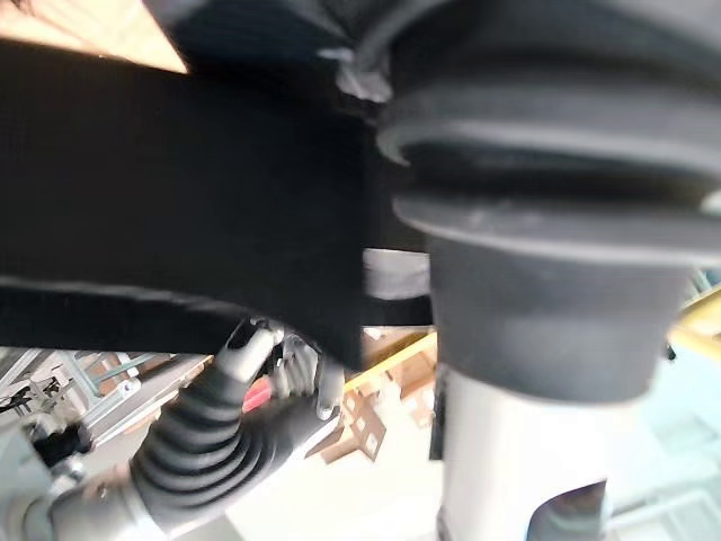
Behind pixel (528, 302), at a greater camera distance, sits pixel (477, 375), by 2.5 cm.
The range from the camera to pixel (508, 124) is 7.5 cm.
Looking through the camera, pixel (572, 192) is about 7.5 cm away.
From where the picture was taken, pixel (483, 198) is about 7.9 cm away.
From the viewpoint of this photo, pixel (533, 68) is 7.0 cm away.
The image puts pixel (640, 365) at a depth of 10.2 cm.
